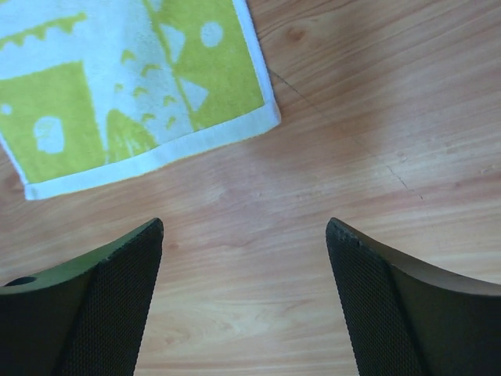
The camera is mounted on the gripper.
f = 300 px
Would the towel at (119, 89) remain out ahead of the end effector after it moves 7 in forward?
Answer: Nope
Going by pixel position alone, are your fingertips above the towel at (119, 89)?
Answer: Nope
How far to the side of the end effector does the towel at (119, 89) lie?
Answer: Left 8.8 cm
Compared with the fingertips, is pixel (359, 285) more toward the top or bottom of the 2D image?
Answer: Bottom
